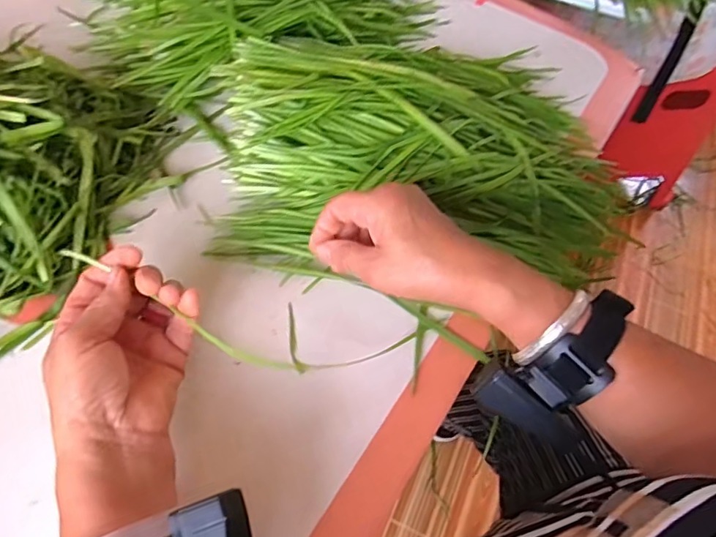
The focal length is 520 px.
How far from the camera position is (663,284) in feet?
4.424

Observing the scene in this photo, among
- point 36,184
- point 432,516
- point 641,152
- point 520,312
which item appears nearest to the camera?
point 520,312

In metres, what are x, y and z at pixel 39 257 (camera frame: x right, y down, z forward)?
(-0.225, -0.008, 0.368)

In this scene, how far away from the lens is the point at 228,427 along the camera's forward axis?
13.94 inches

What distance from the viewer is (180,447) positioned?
339 mm

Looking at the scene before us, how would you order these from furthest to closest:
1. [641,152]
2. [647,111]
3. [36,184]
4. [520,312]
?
[641,152] > [647,111] > [36,184] > [520,312]

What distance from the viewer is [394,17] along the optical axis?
613 millimetres

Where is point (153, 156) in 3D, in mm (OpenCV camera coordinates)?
(-187, -103, 476)

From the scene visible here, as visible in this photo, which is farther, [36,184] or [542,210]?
[542,210]

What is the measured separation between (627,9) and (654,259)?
87.8 centimetres

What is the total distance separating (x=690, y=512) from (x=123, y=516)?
10.25 inches

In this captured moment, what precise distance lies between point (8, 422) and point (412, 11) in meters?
0.593

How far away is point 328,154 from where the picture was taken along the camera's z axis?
426mm

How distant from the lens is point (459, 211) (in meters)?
0.441

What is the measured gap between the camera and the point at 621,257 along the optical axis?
54.83 inches

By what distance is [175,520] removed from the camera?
25.5 centimetres

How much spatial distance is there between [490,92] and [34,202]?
40.9 centimetres

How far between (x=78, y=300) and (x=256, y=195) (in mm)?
167

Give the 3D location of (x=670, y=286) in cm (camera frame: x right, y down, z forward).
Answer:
(80.9, 4.6, 134.6)

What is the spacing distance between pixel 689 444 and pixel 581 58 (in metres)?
0.492

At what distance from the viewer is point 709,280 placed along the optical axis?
4.484 ft

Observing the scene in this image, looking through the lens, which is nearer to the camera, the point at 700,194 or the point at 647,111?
the point at 647,111

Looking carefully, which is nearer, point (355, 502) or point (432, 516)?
point (355, 502)
